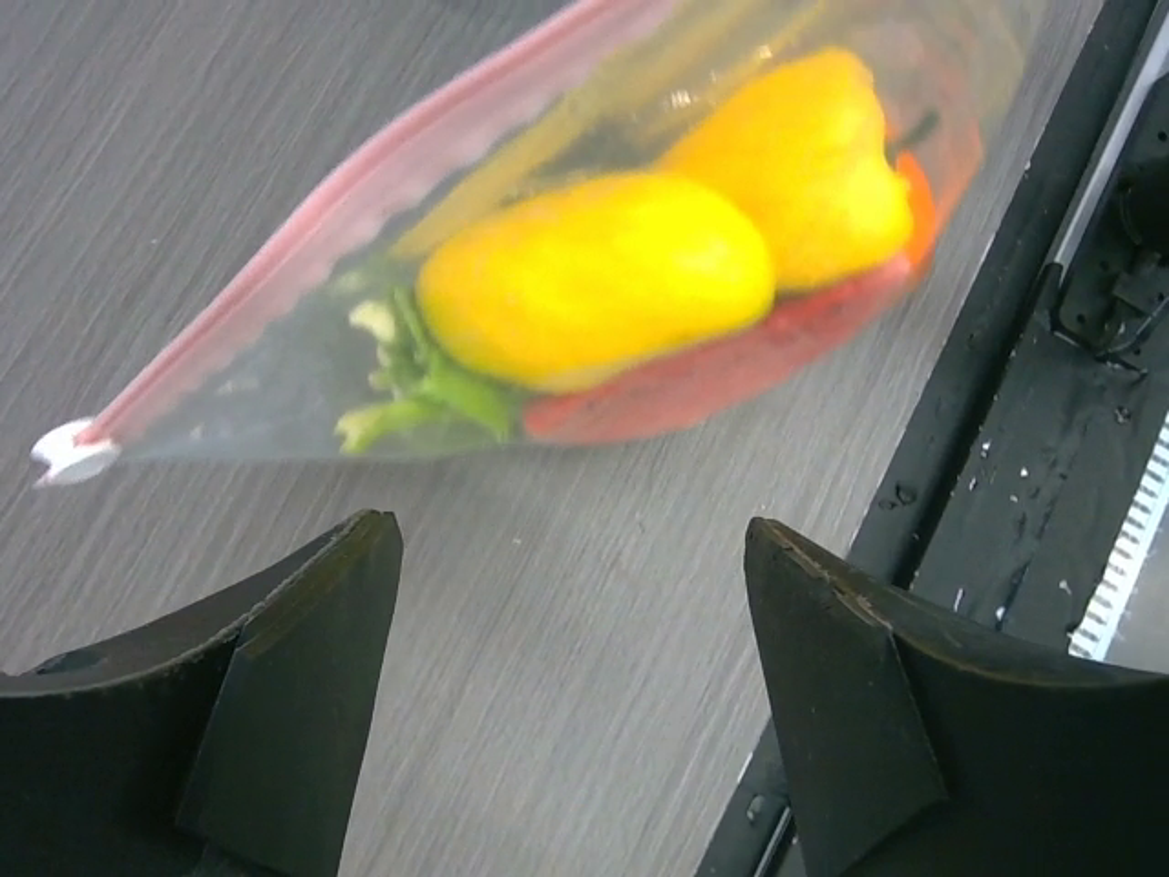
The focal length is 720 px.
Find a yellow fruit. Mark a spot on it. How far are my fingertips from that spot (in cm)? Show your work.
Where the fingertips would meet: pixel (570, 530), depth ≈ 14.9 cm
Yellow fruit: pixel (590, 278), depth ≈ 21.4 cm
Ahead = object depth − fingertip depth = 21.4 − 14.9 = 6.5 cm
Right of the fingertips ≈ 0.5 cm
Down from the fingertips ≈ -6.7 cm
Straight-line distance = √(ahead² + right² + down²) = √(6.5² + 0.5² + (-6.7)²) = 9.3 cm
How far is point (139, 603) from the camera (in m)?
0.380
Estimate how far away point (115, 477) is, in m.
0.386
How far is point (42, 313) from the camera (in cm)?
39.2
